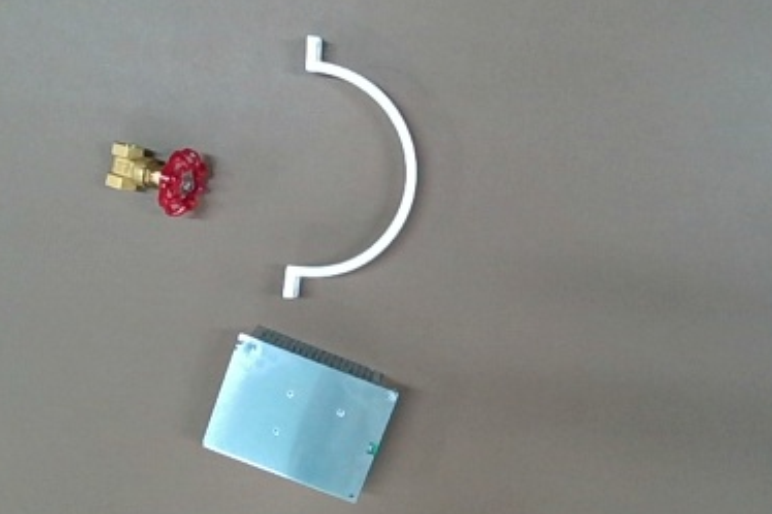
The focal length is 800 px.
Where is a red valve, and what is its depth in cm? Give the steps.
Position in the image: (182, 180)
Opposite edges: (165, 211), (198, 153)
Size in the image = √((198 - 165)² + (211 - 153)²) = 67 px
Actual size ≈ 5.0 cm
Depth = focal length · actual size / size in the image = 800 · 5.0 / 67 = 59.7 cm
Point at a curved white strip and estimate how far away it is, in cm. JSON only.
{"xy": [316, 65], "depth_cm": 59.7}
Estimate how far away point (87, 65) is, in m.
0.62
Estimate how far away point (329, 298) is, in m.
0.64
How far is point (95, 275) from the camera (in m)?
0.65
